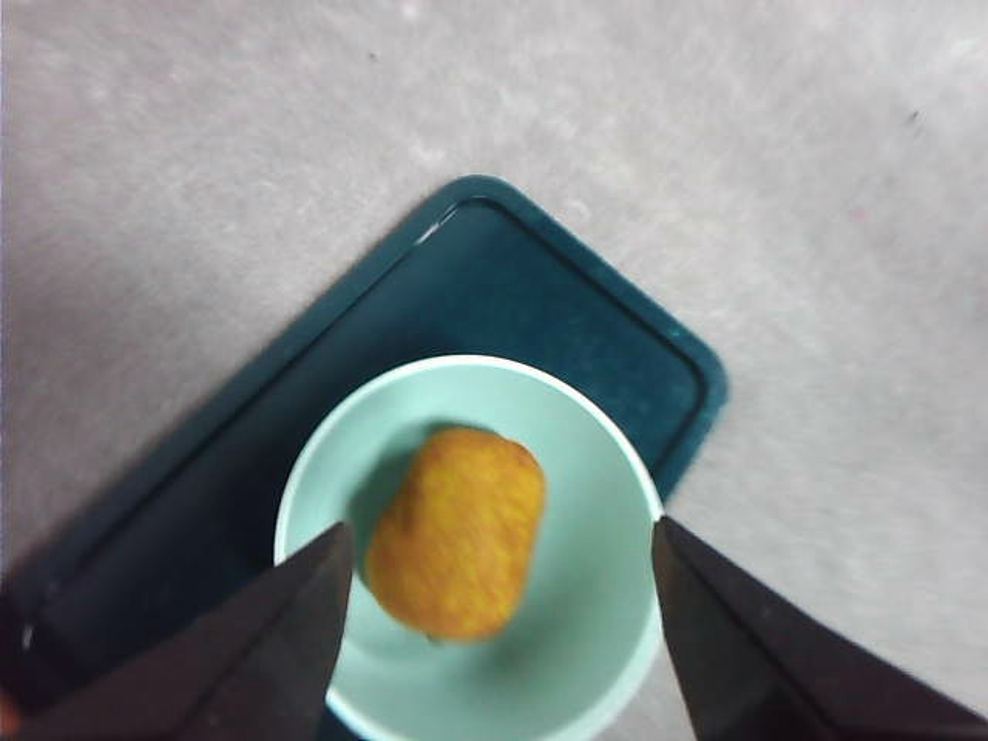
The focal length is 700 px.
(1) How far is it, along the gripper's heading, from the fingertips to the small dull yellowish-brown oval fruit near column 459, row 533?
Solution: 9 centimeters.
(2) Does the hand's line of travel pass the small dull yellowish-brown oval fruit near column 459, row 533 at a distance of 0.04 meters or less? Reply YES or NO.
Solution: NO.
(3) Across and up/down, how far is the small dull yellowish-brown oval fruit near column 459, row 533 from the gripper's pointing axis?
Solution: Left by 2 centimeters and down by 6 centimeters.
